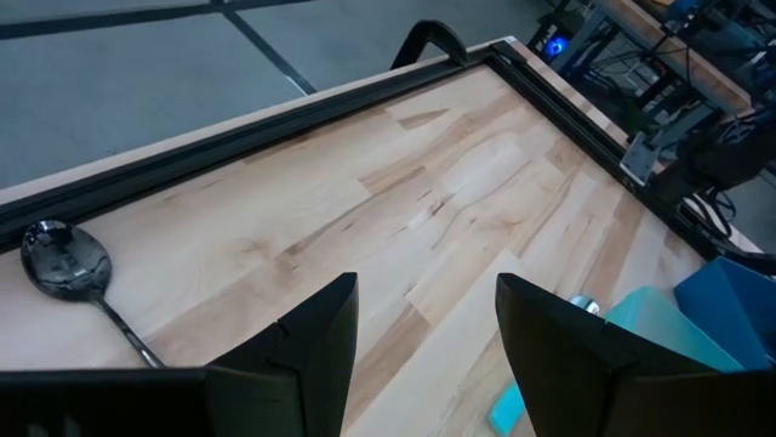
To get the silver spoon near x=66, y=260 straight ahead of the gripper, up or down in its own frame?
down

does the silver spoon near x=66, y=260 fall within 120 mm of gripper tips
no

